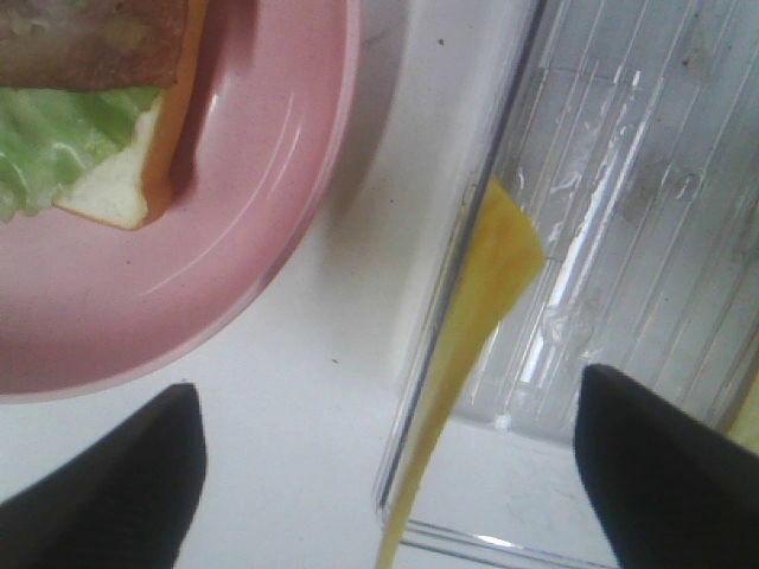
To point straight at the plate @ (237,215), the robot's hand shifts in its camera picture up.
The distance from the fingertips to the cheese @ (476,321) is three centimetres.
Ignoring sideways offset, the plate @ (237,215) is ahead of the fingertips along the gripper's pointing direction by six centimetres.
